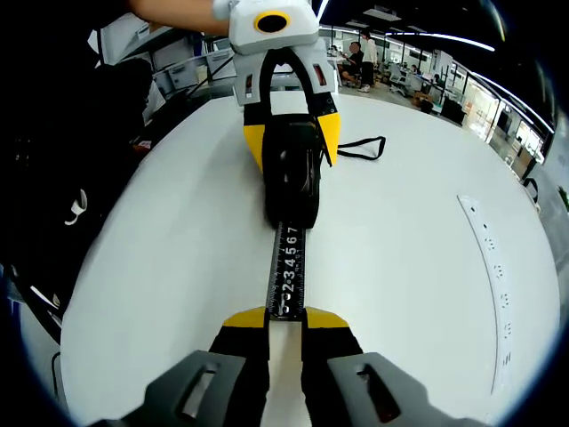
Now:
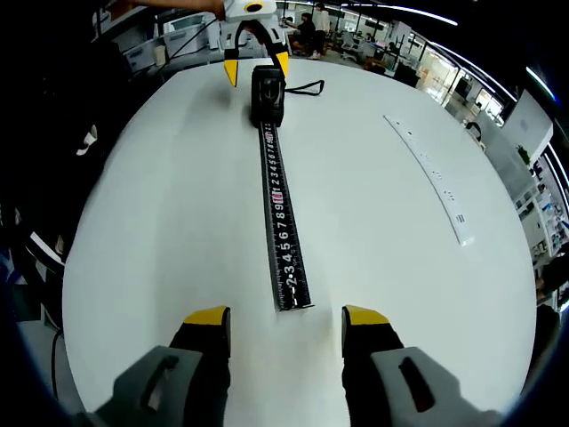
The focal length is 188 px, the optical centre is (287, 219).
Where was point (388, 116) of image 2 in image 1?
[462, 198]
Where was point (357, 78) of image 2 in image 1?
[419, 126]
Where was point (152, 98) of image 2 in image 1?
[171, 133]
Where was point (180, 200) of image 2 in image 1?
[156, 335]
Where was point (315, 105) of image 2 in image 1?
[371, 180]
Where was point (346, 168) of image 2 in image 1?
[397, 329]
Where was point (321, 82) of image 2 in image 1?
[381, 139]
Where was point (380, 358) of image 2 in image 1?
on the gripper
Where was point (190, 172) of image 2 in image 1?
[171, 295]
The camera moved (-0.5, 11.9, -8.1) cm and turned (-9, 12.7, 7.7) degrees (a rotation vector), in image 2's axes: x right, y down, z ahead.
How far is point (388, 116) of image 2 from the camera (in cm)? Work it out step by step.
Same point in image 1: (462, 198)
Lens distortion: too large to triangulate
Depth by eye ≈ 31.8 cm
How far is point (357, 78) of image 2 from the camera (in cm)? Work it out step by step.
Same point in image 1: (419, 126)
Lens distortion: too large to triangulate
Depth by eye ≈ 44.6 cm
